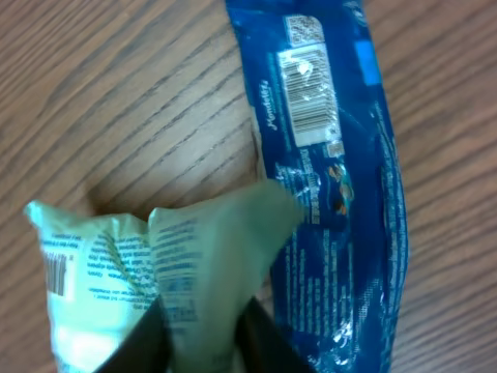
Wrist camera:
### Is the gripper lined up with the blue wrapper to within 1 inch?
no

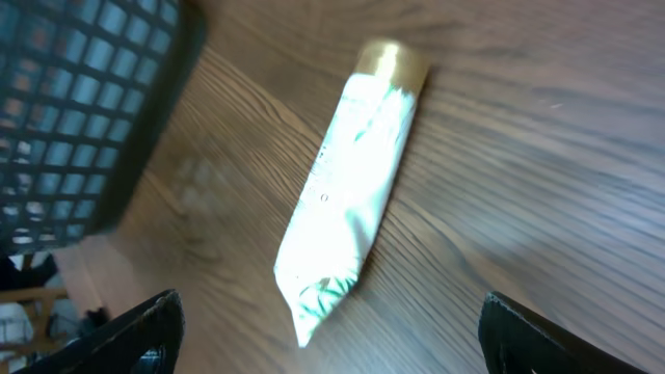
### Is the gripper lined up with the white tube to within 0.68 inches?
no

